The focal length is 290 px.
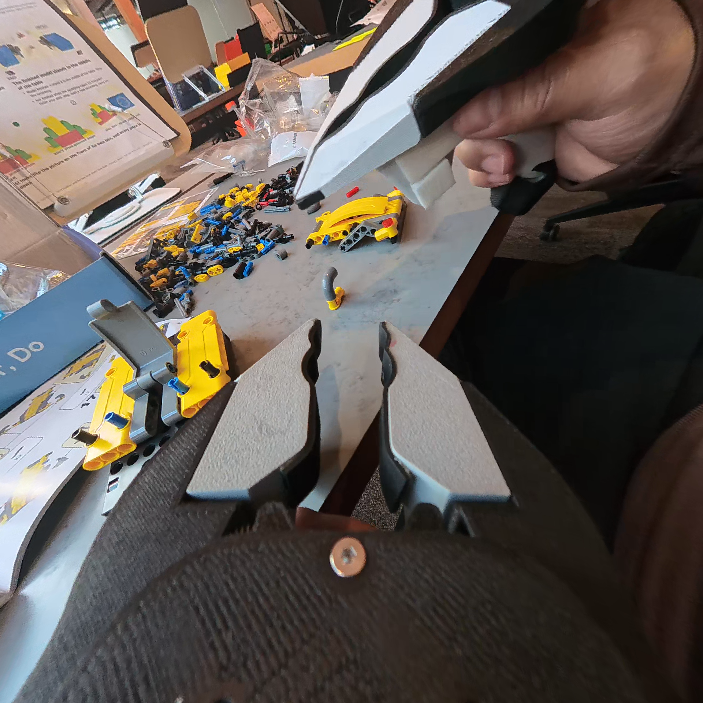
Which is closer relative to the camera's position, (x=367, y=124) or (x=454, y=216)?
(x=367, y=124)

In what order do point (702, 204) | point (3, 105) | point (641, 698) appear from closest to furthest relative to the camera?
point (641, 698) → point (3, 105) → point (702, 204)

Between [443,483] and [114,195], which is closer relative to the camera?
[443,483]

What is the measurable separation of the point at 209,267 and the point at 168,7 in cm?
210.5

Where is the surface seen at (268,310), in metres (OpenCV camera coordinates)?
(-0.063, -0.031, 0.225)

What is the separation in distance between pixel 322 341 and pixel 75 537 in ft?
0.525

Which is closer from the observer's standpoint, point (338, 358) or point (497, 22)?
point (497, 22)

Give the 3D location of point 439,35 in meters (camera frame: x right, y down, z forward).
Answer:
(0.034, -0.120, 0.112)

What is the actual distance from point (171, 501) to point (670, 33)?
22.9cm

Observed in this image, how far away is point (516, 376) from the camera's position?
9.46 inches

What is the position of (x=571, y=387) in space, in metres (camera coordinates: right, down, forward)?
(0.157, 0.025, 0.210)

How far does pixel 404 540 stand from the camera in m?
0.052

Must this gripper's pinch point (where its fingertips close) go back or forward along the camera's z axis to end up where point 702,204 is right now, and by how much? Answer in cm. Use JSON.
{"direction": "forward", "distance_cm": 34.4}

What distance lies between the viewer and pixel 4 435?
8.18 inches

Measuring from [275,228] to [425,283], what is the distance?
189mm

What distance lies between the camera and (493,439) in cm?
7.5

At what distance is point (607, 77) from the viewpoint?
118 mm

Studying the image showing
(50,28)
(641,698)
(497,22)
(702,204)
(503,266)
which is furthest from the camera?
(702,204)

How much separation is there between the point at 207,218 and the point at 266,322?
0.279m

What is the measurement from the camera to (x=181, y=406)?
139mm

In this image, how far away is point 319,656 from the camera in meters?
0.040

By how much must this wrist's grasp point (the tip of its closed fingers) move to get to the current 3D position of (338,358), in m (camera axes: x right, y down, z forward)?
(-0.007, 0.019, 0.019)

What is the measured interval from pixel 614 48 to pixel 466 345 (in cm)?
21.2

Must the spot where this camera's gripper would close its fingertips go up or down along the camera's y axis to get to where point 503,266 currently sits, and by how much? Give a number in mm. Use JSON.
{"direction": "up", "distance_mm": 77}

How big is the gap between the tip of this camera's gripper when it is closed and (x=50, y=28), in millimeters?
723

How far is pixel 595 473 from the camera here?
0.177m

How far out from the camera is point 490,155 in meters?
0.165
